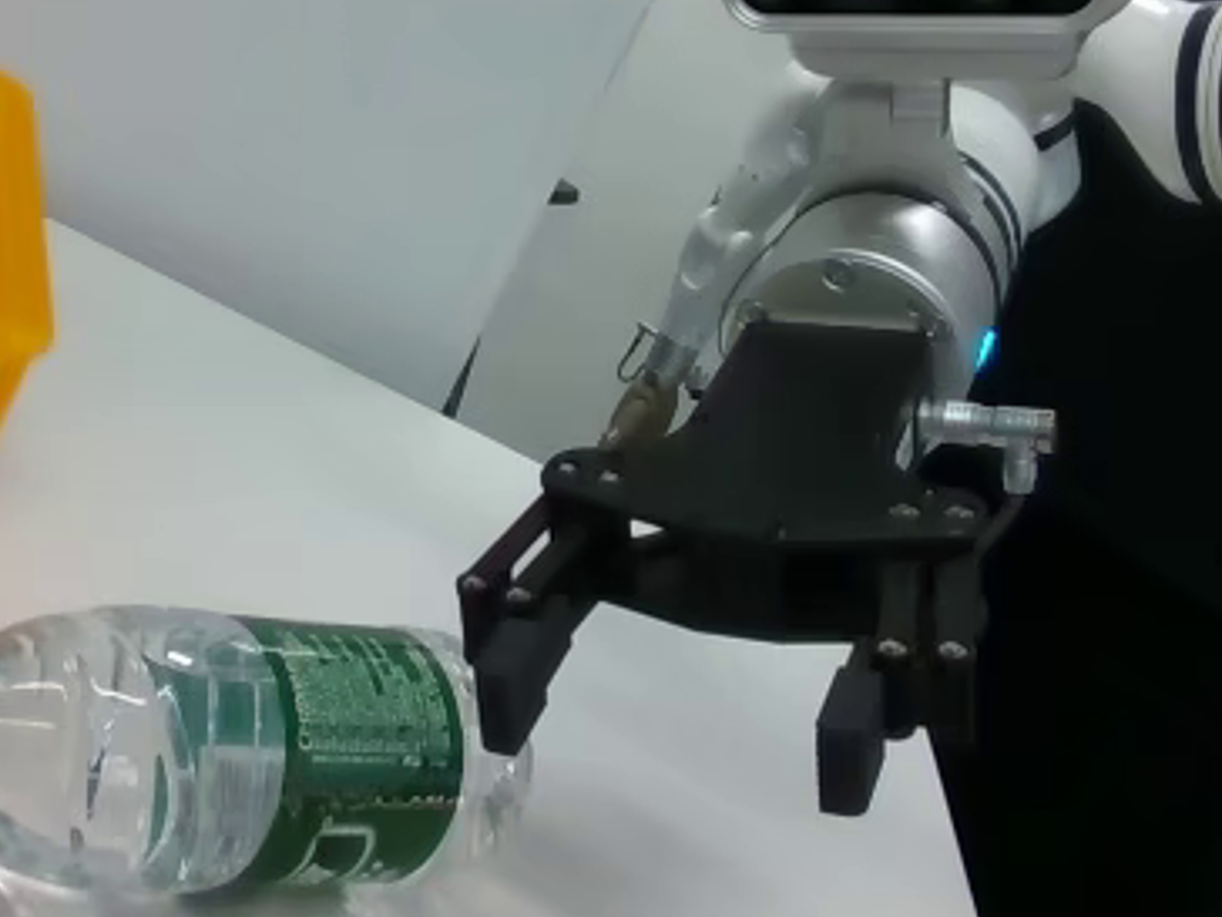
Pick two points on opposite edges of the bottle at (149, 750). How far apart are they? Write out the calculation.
True size ≈ 5.8 cm
Opposite edges: (149, 609), (149, 891)
Size in the image = 891 - 609 = 282 px
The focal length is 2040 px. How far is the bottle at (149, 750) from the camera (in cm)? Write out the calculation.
Distance from the camera = focal length * true size / size in the image = 2040 * 5.8 / 282 = 42.0 cm
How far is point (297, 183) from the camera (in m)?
0.89
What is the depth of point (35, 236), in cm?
55.4
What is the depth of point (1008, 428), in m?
0.46
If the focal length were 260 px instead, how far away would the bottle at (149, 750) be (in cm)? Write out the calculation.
Distance from the camera = focal length * true size / size in the image = 260 * 5.8 / 282 = 5.3 cm
